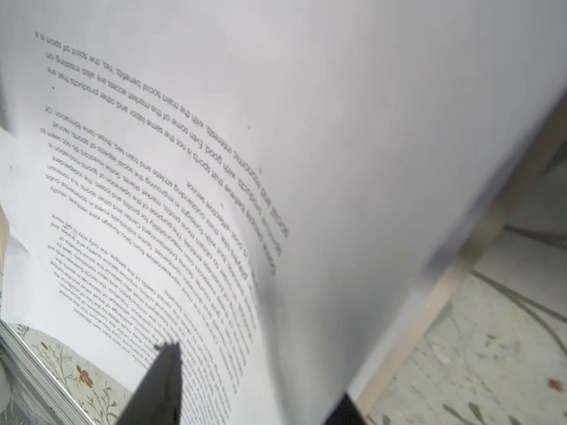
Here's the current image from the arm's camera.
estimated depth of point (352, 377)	147 mm
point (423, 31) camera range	82 mm
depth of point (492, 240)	107 mm
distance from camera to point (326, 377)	86 mm
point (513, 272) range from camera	109 mm
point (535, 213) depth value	100 mm
